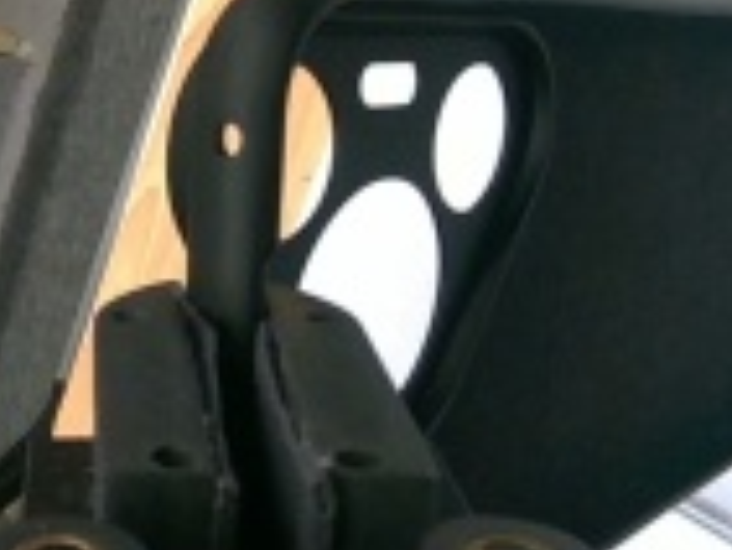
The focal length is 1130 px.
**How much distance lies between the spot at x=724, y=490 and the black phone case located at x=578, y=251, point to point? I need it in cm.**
14.3

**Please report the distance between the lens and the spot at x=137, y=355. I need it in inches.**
3.7

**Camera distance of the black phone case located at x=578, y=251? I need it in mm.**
155

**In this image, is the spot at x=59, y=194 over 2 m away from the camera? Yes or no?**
no

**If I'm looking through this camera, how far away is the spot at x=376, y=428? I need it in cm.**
8.4

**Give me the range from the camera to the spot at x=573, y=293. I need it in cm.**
15.8

